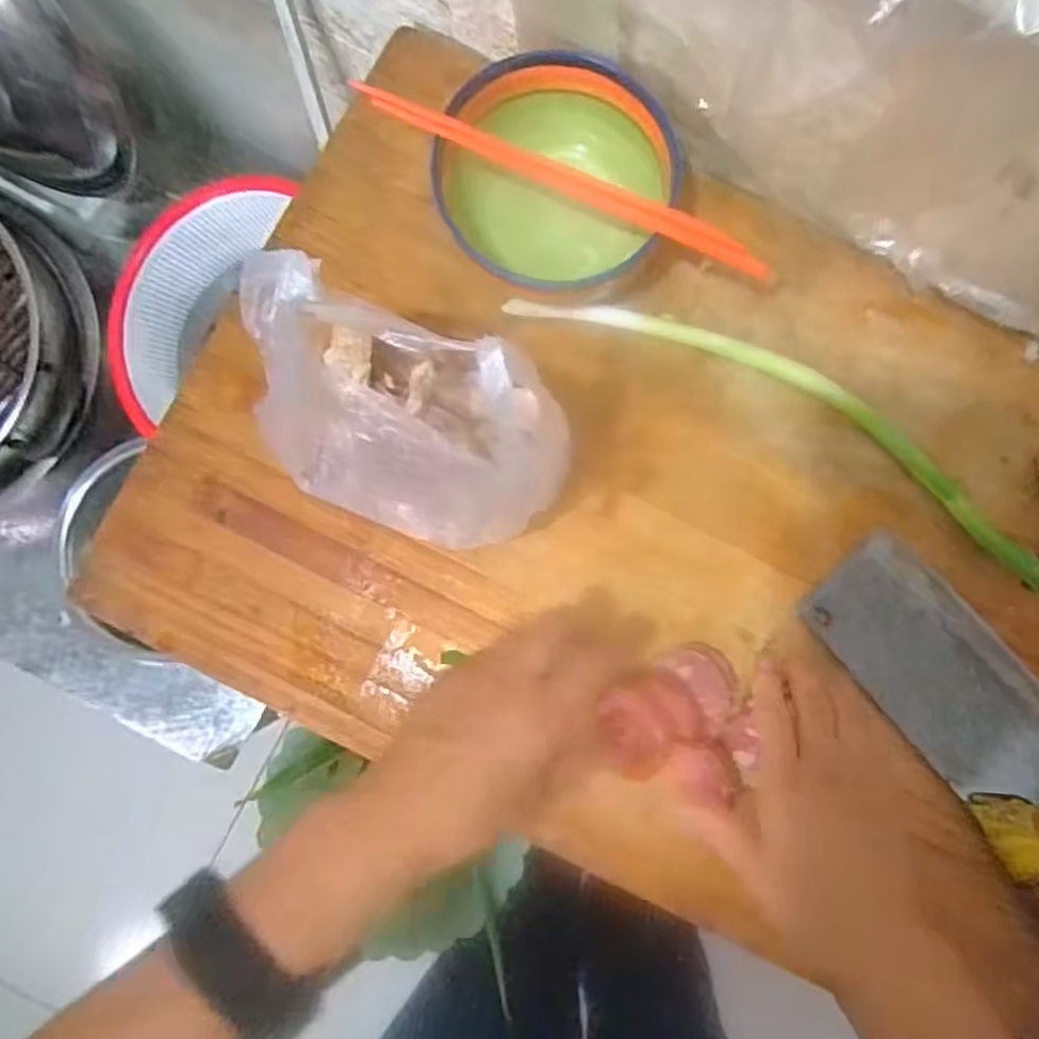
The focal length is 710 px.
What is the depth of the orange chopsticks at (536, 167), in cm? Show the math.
Endpoints: (354, 89), (765, 266)
True span ≈ 25.1 cm
Span in pixels = √((765 - 354)² + (266 - 89)²) = 447 px
Depth = focal length × true span / span in pixels = 710 × 25.1 / 447 = 39.9 cm
